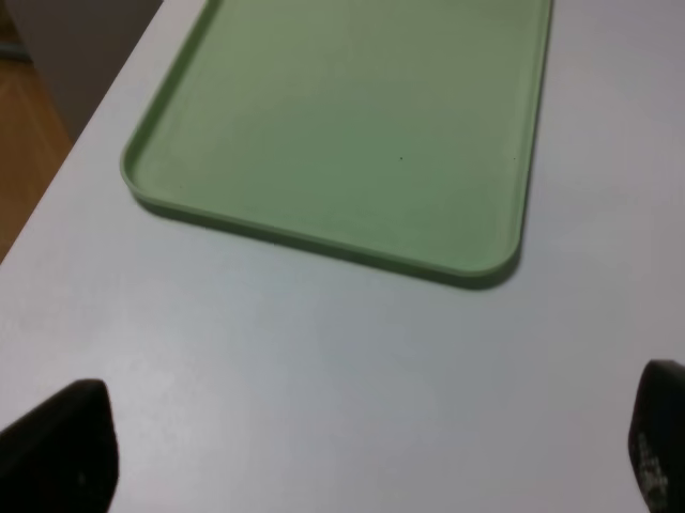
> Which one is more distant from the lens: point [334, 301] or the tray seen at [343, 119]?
the tray seen at [343, 119]
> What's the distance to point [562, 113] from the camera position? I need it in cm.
49.5 centimeters
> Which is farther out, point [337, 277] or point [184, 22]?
point [184, 22]
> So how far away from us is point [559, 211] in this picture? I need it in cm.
44.6 centimeters
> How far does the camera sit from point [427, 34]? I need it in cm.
53.3 centimeters
